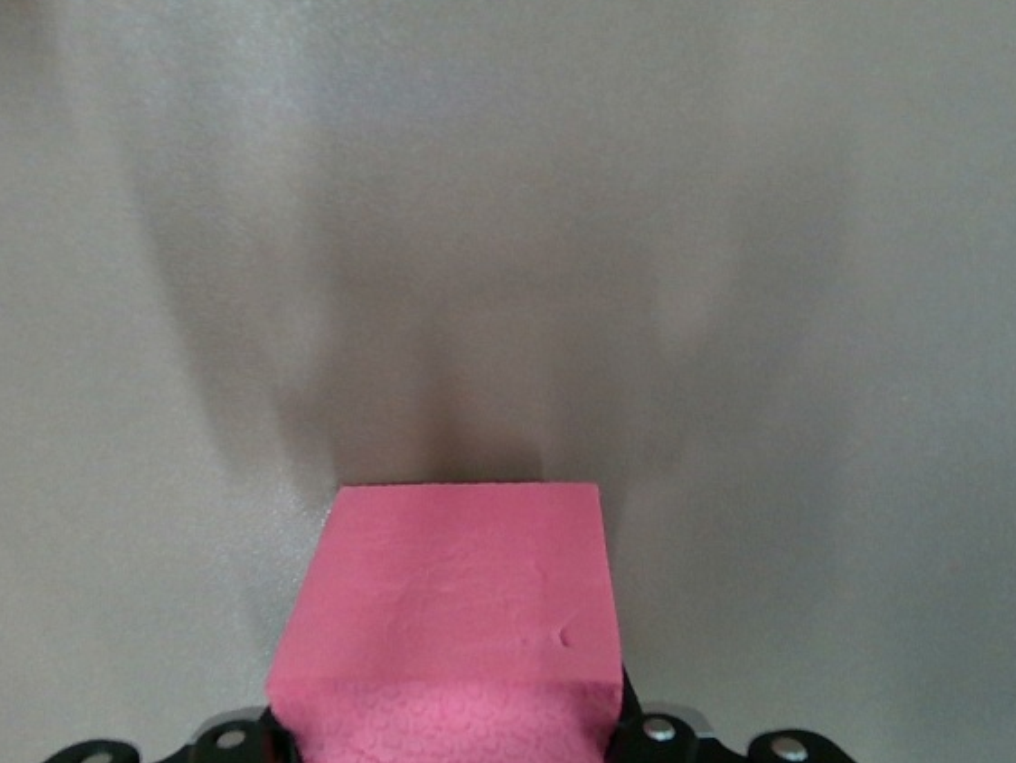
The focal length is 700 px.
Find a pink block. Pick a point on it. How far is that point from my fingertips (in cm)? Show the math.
Where the fingertips would meet: at (464, 664), depth ≈ 16.4 cm
Pink block: at (443, 686), depth ≈ 10.5 cm
Forward = object depth - fingertip depth = 10.5 - 16.4 = -5.9 cm
Right of the fingertips ≈ 0.1 cm
Down from the fingertips ≈ -1.8 cm
Straight-line distance = √(forward² + right² + down²) = √((-5.9)² + 0.1² + (-1.8)²) = 6.2 cm
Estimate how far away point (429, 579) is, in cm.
12.6
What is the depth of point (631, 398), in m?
0.163
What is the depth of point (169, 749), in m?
0.184
